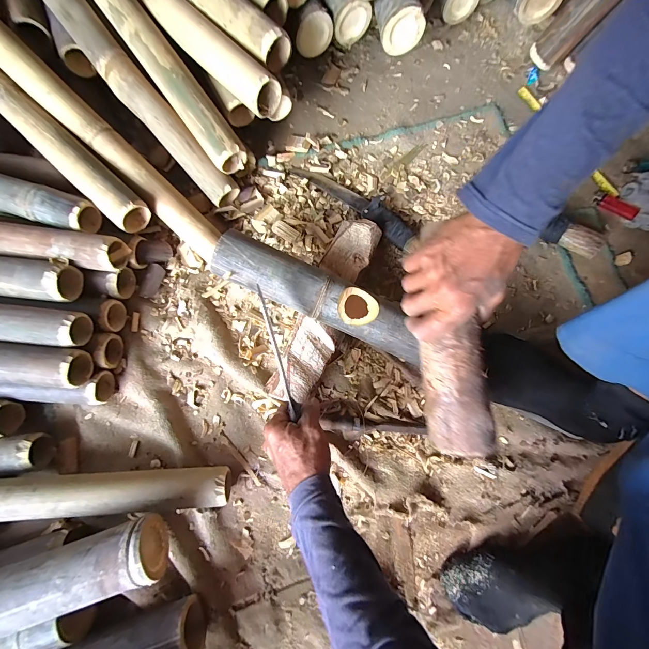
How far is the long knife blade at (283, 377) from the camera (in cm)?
40.4
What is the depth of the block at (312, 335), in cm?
52.7
